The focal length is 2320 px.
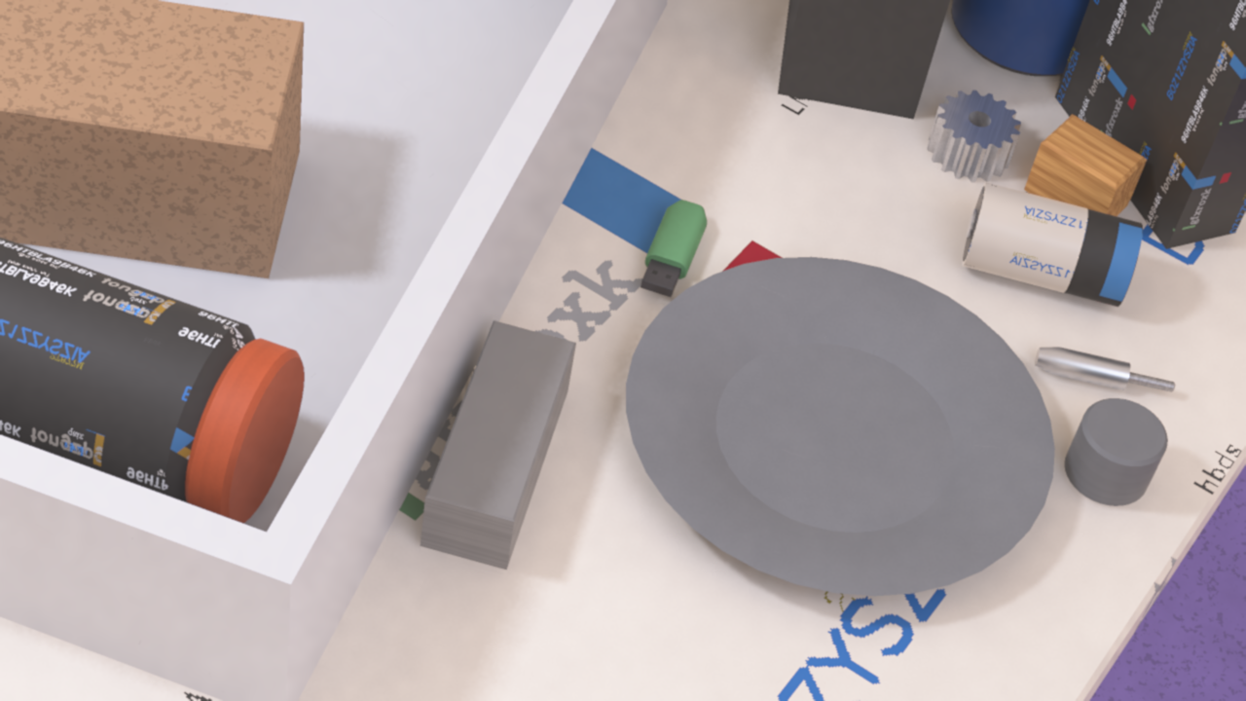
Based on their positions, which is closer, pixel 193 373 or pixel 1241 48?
pixel 193 373

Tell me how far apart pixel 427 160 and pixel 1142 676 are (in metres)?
0.997

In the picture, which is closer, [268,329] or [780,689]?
[780,689]

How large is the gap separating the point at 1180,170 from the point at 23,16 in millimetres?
433

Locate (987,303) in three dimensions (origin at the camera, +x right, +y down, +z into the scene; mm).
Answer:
(138, -18, 877)

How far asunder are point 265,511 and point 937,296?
26.1cm

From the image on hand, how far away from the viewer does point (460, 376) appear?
804 millimetres

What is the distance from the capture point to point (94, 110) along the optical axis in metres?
0.785

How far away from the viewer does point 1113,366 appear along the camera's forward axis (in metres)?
0.849

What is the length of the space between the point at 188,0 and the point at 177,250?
0.145 meters

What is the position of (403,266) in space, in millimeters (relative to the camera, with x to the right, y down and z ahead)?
(-80, -31, 846)

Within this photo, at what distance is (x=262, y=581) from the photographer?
666 mm

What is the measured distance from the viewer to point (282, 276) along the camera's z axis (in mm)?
835

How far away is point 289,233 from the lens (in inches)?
33.46

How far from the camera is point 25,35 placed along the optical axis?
2.640ft

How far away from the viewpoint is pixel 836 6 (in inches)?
35.50

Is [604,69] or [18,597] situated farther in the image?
[604,69]
